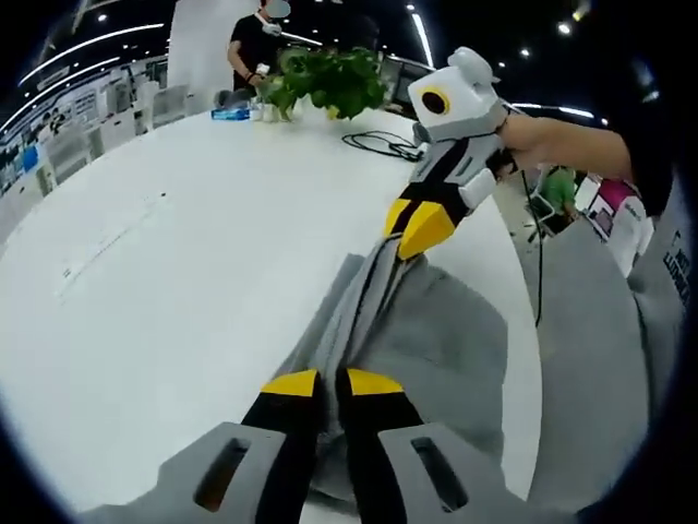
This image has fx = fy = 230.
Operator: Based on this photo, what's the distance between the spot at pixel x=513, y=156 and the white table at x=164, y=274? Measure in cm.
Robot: 36.9
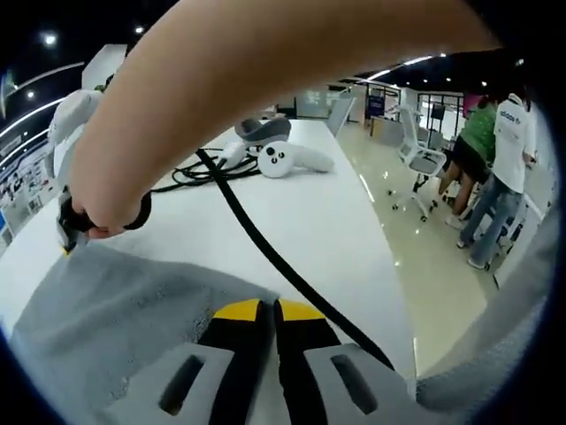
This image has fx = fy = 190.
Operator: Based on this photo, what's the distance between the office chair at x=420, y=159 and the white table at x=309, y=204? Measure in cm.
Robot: 178.0
